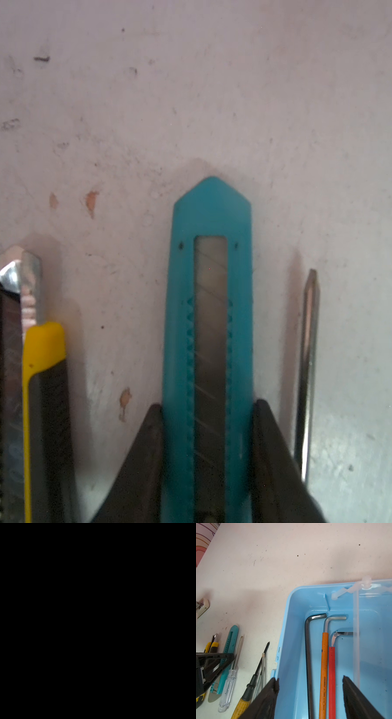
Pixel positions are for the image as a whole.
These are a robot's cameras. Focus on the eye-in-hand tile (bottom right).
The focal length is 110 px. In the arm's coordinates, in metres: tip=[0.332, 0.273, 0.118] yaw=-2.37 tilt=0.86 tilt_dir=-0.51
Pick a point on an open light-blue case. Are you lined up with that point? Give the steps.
Open light-blue case: at (286, 624)
Spot straight below the gripper: (325, 673)
Gap right in the image: about -0.043 m
Gap up in the image: about 0.064 m
Image right, in the arm's axes = (cos(yaw), sin(yaw)) = (cos(-2.37), sin(-2.37)) = (-0.717, -0.697)
Image up, in the arm's axes = (-sin(yaw), cos(yaw)) = (0.697, -0.717)
Move = gap right * image right + gap up * image up = -0.043 * (-0.717, -0.697) + 0.064 * (0.697, -0.717) = (0.075, -0.016) m
Goal = tip + move = (0.332, 0.273) + (0.075, -0.016) = (0.407, 0.257) m
Length of the move = sqrt(0.075^2 + (-0.016)^2) = 0.077 m
Lined up (within 0.02 m)? 0.077 >= 0.02, so no
